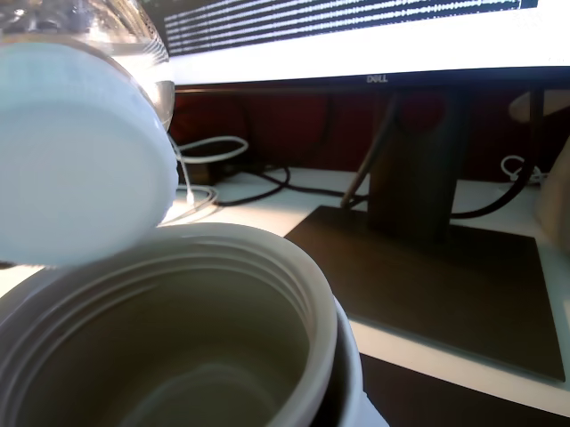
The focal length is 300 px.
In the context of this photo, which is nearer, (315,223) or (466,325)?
(466,325)

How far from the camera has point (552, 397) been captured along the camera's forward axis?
150 millimetres

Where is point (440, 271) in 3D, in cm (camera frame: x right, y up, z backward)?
(12.7, -3.9, -24.7)

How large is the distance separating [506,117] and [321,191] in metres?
0.265

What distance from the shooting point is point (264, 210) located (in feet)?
1.310

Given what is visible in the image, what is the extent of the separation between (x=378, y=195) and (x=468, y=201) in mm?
165

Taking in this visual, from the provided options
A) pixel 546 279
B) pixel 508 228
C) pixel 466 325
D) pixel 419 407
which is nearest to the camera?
pixel 419 407

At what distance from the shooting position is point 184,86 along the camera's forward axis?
298 mm

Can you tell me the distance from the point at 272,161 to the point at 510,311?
46.9cm

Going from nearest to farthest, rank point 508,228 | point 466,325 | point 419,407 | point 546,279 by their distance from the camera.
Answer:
point 419,407, point 466,325, point 546,279, point 508,228

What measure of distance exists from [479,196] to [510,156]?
0.080 m

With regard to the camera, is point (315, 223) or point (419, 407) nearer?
point (419, 407)

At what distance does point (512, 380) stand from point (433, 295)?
0.072m

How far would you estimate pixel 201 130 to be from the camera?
634 millimetres

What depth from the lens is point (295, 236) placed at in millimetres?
324

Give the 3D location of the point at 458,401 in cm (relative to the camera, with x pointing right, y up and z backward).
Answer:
(8.8, -9.2, -15.2)

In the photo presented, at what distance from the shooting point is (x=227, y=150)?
55.0 centimetres

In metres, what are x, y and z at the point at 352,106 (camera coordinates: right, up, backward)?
(0.104, 0.192, -0.479)

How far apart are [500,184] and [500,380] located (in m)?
0.353

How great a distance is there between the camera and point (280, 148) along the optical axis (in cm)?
57.0

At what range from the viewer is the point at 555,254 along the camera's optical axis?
0.263m

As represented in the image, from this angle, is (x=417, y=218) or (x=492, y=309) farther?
(x=417, y=218)

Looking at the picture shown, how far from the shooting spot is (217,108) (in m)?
0.594
